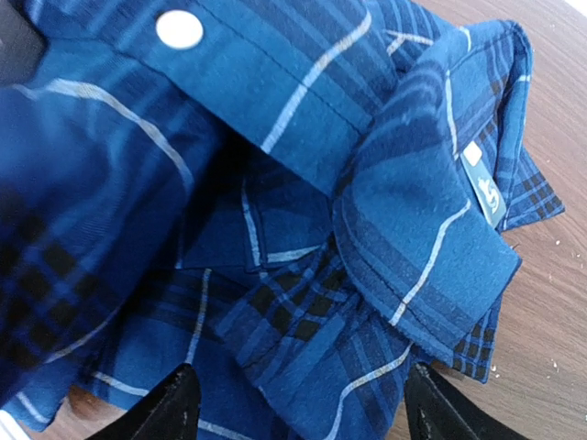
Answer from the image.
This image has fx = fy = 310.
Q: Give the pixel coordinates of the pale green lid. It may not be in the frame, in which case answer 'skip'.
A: skip
